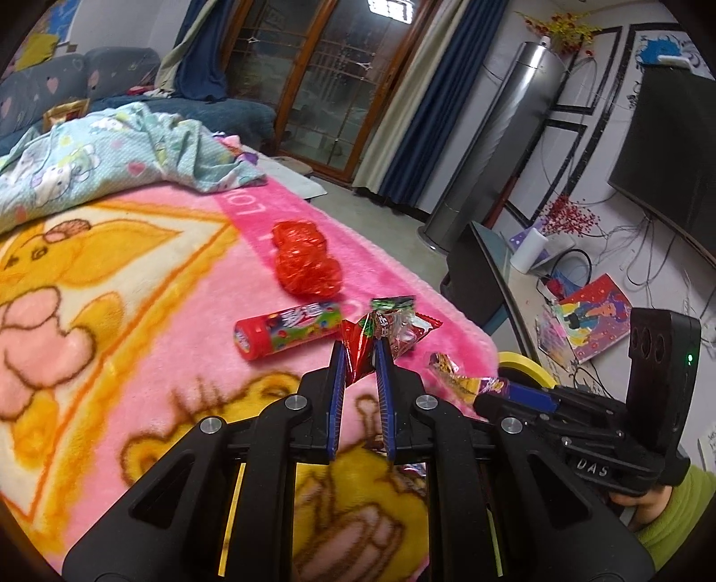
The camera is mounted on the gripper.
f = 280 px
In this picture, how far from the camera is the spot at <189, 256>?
25.5 centimeters
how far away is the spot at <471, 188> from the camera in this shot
167.0 centimeters
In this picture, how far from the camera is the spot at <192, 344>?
18.8 centimeters
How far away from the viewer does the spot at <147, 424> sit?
12.6 centimeters
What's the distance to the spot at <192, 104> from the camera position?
125.0 centimeters
